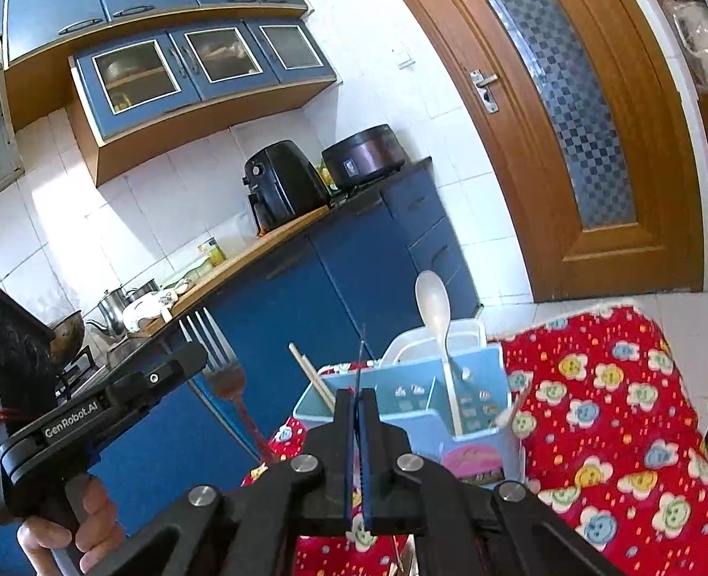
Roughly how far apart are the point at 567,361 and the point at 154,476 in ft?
2.567

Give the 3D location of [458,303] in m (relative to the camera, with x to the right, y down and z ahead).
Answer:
(0.475, 0.064, 1.453)

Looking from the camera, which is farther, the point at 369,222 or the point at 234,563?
the point at 369,222

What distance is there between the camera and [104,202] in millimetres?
911

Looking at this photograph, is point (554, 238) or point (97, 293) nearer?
point (97, 293)

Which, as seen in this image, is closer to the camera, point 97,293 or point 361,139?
point 97,293

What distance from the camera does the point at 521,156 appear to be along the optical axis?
1.099 metres

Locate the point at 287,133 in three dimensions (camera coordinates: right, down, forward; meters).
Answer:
(-0.325, -0.772, 1.499)

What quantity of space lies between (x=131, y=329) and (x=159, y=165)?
0.772 metres

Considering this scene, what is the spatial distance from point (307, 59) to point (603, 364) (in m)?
1.539

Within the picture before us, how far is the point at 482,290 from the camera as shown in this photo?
5.163 ft

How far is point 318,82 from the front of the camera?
128.4 cm

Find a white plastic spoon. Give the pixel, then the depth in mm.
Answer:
(437, 317), 275 mm

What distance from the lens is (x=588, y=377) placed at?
307 millimetres

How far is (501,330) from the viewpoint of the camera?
1.381m

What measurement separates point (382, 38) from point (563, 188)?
38.24 inches

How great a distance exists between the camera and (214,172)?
4.026 ft

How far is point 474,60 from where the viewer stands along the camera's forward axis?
3.212 feet
